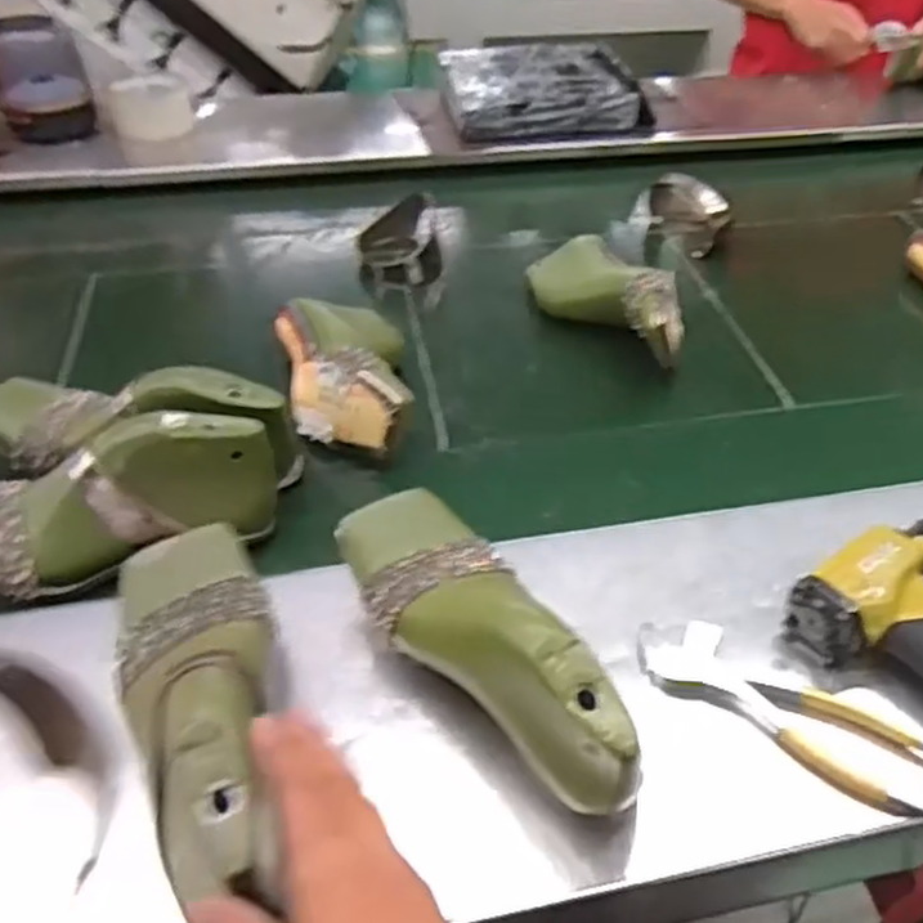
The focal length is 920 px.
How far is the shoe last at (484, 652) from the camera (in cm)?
50.2
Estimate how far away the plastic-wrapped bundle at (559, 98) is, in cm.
124.0
